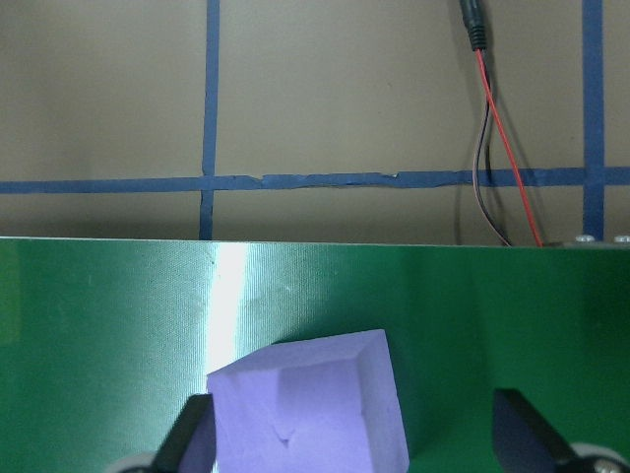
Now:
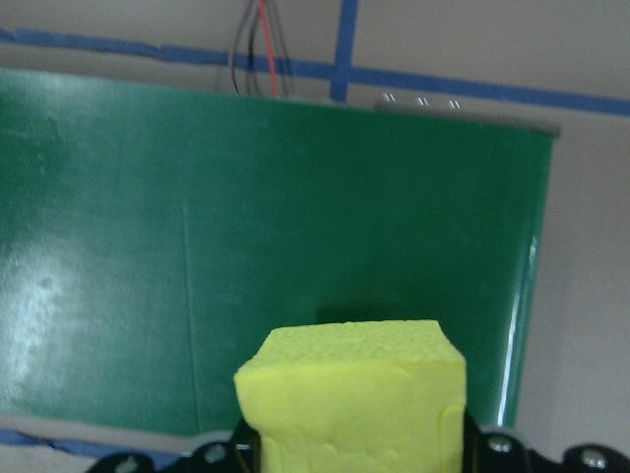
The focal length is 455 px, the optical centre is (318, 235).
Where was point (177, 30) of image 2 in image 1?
[411, 156]
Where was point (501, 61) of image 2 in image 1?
out of view
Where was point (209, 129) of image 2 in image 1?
[503, 283]
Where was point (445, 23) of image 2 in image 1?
out of view
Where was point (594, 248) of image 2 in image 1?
out of view
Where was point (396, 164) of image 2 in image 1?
out of view
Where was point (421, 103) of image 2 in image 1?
out of view
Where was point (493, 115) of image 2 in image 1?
out of view
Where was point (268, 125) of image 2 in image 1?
[568, 274]
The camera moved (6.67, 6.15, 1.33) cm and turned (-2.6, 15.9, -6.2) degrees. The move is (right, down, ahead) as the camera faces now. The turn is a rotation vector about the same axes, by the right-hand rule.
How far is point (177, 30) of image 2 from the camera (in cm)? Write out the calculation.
Same point in image 1: (411, 156)
Lens distortion: small
With the camera's turn undone = (411, 156) rotated by (2.6, -15.9, 6.2) degrees = (293, 140)
Disparity in x = 293 - 177 = 116 px
Pixels from centre = 293 - 318 = -25 px
Depth = (focal length · move right - pixels from centre · move ahead) / disparity = (455 · 6.67 - (-25) · 1.33) / 116 = (3034.85 - (-33.25)) / 116 = 3068.1 / 116 = 26.4 cm
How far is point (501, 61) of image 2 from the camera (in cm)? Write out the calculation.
Same point in image 1: out of view, so can't triangulate
Depth by eye ≈ 26.2 cm
